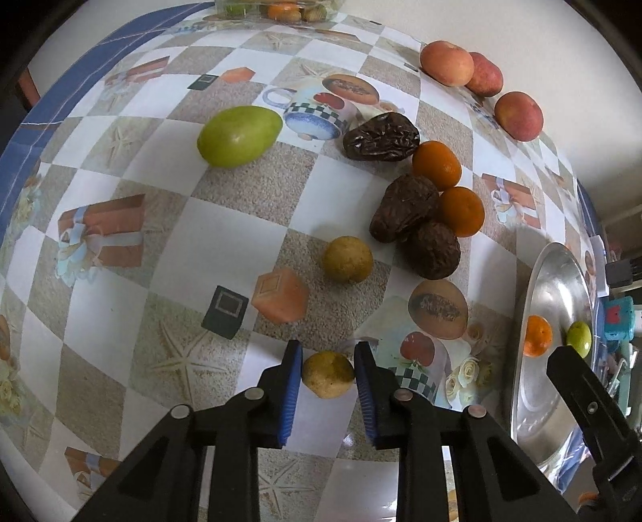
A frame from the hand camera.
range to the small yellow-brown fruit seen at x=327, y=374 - 0.111 m
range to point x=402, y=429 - 0.067 m
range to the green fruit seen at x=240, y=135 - 0.110 m
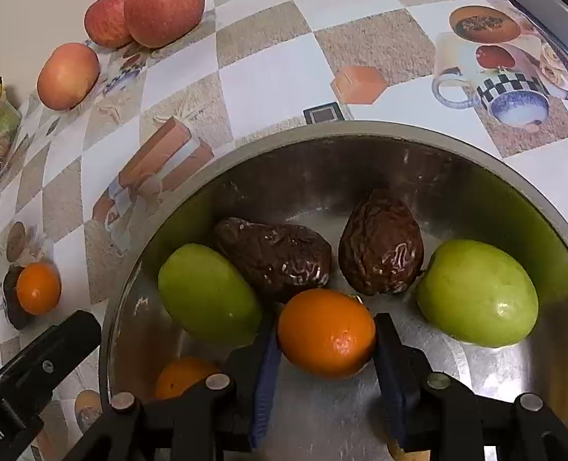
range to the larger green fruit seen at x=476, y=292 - 0.090 m
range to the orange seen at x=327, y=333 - 0.096 m
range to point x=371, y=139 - 0.122 m
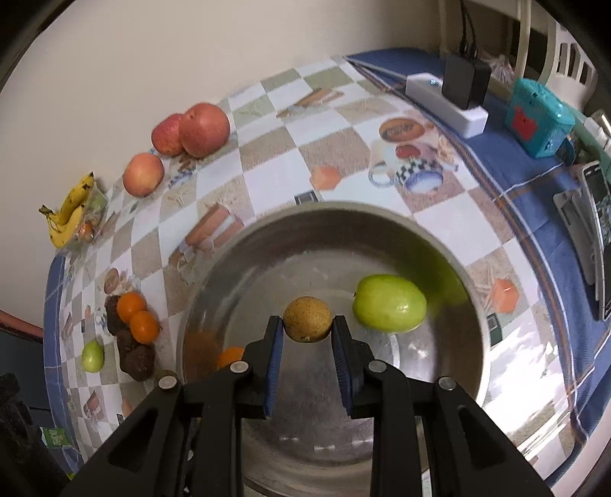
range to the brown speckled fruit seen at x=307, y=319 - 0.113 m
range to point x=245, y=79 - 0.324 m
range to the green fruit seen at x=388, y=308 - 0.135 m
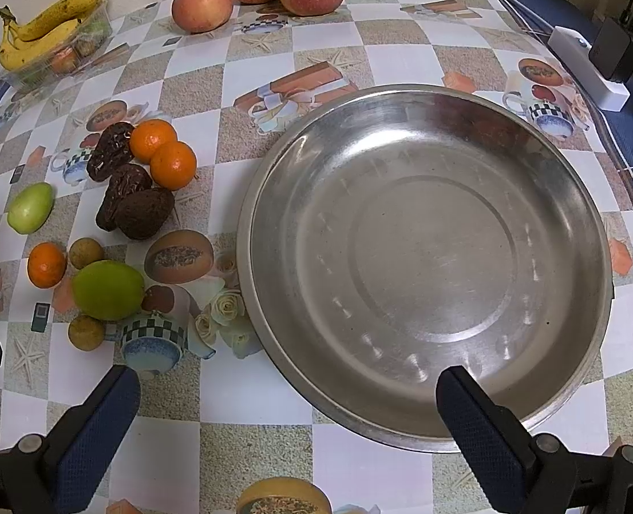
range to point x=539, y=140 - 0.204 m
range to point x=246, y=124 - 0.266 m
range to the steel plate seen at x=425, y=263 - 0.210 m
